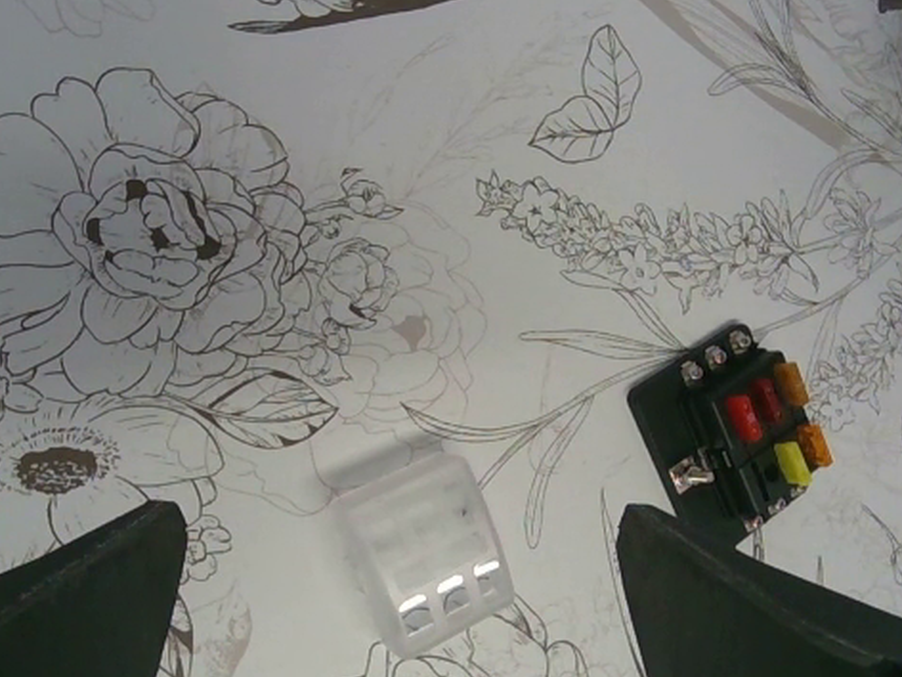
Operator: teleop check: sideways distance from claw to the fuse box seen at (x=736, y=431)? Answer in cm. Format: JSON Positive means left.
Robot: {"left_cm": -14.0}
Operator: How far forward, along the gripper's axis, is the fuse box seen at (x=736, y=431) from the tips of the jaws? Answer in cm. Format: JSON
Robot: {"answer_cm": 11.1}
